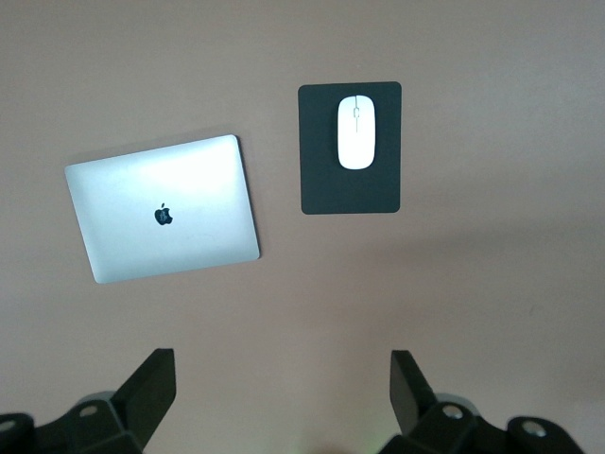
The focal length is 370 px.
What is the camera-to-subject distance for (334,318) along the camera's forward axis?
65.4 cm

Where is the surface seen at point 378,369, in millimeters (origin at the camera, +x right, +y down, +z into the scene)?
(134, 253, 667)

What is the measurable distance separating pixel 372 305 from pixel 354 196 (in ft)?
0.645

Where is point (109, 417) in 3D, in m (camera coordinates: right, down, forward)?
(-0.055, 0.052, 0.101)

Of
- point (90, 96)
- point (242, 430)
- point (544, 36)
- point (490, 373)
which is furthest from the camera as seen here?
point (242, 430)

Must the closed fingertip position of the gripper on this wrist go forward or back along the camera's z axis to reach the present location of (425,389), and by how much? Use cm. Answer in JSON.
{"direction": "back", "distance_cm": 4.5}

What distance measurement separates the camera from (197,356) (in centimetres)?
68.0

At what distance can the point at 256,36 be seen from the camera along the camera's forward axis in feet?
1.891

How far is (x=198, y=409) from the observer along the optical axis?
70.0 centimetres

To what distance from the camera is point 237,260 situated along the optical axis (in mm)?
637

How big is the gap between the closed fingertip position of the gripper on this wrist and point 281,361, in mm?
541

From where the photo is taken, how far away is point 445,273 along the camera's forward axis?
630 millimetres

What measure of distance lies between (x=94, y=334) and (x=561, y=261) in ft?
2.772

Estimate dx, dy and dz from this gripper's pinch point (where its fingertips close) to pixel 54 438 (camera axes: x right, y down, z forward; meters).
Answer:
(-0.059, -0.005, -0.064)

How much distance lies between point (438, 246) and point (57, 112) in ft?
2.240

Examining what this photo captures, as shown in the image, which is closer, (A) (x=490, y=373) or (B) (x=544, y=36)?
(B) (x=544, y=36)

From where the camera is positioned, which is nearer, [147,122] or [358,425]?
[147,122]

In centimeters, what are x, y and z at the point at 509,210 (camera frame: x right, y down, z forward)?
(34.0, -3.4, 60.5)

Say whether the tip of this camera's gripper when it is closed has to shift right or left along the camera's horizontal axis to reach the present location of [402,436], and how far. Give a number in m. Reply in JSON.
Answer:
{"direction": "right", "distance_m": 0.034}

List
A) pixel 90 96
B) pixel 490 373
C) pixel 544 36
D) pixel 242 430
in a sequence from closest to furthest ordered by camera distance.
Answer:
pixel 544 36 → pixel 90 96 → pixel 490 373 → pixel 242 430

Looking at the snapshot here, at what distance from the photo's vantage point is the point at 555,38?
0.556 meters

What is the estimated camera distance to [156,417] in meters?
0.131

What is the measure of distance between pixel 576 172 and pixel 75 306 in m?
0.902

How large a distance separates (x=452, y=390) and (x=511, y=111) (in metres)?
0.494

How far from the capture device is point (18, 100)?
2.006ft

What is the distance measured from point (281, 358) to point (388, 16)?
603 mm

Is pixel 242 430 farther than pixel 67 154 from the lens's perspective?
Yes
